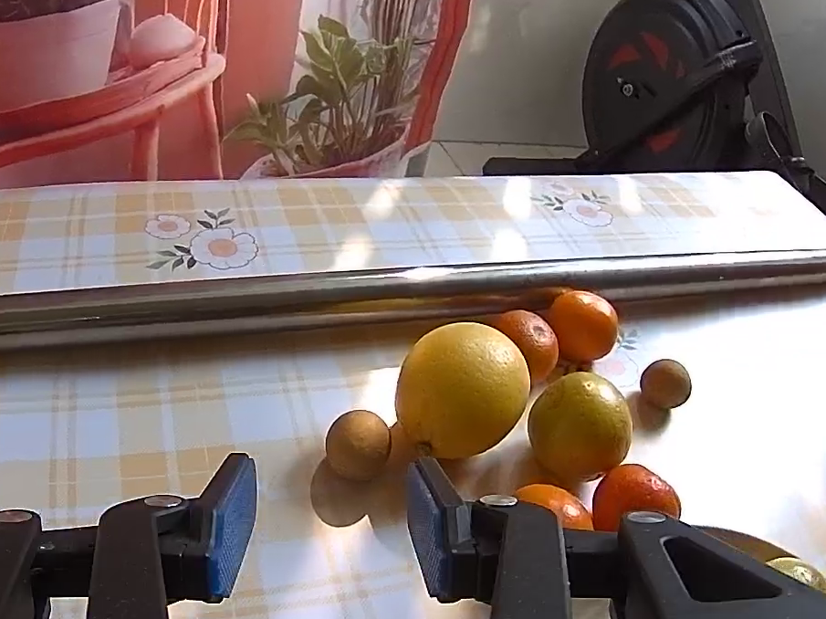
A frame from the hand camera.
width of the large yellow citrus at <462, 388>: 53 mm
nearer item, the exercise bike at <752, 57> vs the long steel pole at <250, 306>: the long steel pole
